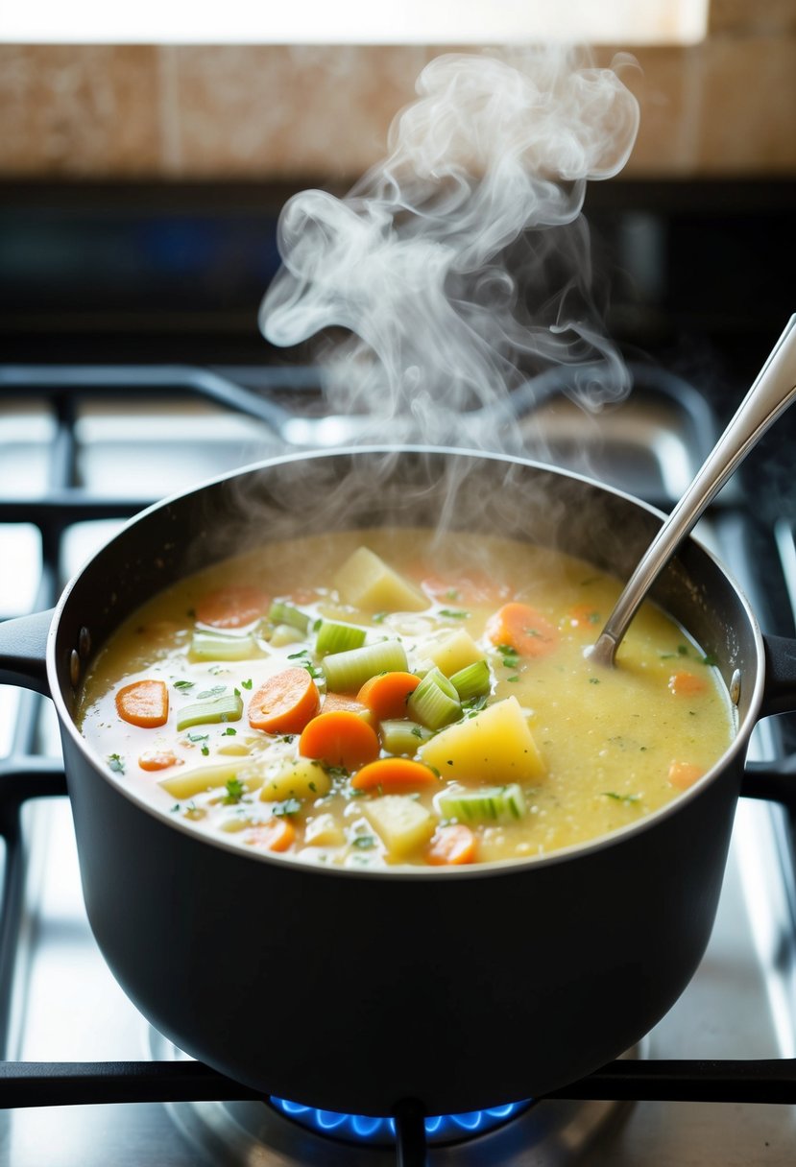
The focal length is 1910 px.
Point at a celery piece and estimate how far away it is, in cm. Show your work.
Position in the image: (483, 804)
Endpoints: (437, 805), (524, 802)
Size in the image = √((524 − 437)² + (805 − 802)²) = 87 px
Physical size ≈ 3.0 cm
Distance = focal length × physical size / size in the image = 1910 × 3.0 / 87 = 65.9 cm
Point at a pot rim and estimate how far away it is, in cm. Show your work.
Position in the image: (397, 869)
Endpoints: (47, 654), (753, 724)
Size in the image = √((753 − 47)² + (724 − 654)²) = 709 px
Physical size ≈ 20.5 cm
Distance = focal length × physical size / size in the image = 1910 × 20.5 / 709 = 55.2 cm
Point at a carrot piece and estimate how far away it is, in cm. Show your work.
Position in the image: (394, 775)
Endpoints: (351, 778), (434, 774)
Size in the image = √((434 − 351)² + (778 − 774)²) = 83 px
Physical size ≈ 2.9 cm
Distance = focal length × physical size / size in the image = 1910 × 2.9 / 83 = 66.7 cm
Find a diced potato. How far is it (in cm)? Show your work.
Position in the image: (487, 747)
Endpoints: (421, 754), (535, 742)
Size in the image = √((535 − 421)² + (754 − 742)²) = 115 px
Physical size ≈ 4.1 cm
Distance = focal length × physical size / size in the image = 1910 × 4.1 / 115 = 68.1 cm
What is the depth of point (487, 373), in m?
0.964
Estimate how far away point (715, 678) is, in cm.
76.0
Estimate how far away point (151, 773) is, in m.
0.697
